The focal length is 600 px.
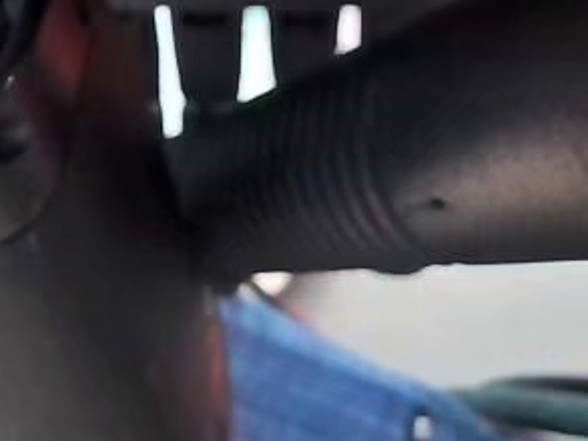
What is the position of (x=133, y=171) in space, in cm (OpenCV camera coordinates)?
(-1.8, -0.5, 6.6)

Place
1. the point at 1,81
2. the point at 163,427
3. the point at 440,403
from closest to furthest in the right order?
the point at 1,81
the point at 163,427
the point at 440,403

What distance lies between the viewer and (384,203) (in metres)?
0.063

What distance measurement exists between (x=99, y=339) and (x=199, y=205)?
0.021 metres

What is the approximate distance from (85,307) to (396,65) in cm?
4.1

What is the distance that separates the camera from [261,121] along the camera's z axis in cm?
7.1

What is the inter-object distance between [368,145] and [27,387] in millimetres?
45

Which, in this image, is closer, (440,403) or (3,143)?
(3,143)

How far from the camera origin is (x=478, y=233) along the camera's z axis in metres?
0.064

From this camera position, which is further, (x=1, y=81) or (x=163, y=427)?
(x=163, y=427)

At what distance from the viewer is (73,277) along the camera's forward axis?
6.0cm

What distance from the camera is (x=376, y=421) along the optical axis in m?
0.204

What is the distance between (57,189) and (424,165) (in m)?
0.036

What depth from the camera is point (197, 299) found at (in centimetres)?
7.7

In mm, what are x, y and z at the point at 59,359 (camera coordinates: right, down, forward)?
(-25, 15, 63)

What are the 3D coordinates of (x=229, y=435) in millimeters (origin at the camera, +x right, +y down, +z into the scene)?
(-10, 32, 91)

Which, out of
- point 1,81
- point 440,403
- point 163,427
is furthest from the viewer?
point 440,403

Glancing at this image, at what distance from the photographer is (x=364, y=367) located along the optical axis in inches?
8.07

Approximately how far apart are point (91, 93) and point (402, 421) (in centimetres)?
18.0

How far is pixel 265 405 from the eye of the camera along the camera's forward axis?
181 mm

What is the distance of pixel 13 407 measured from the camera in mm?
66

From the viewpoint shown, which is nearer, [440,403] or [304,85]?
[304,85]

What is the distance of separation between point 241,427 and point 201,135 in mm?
122
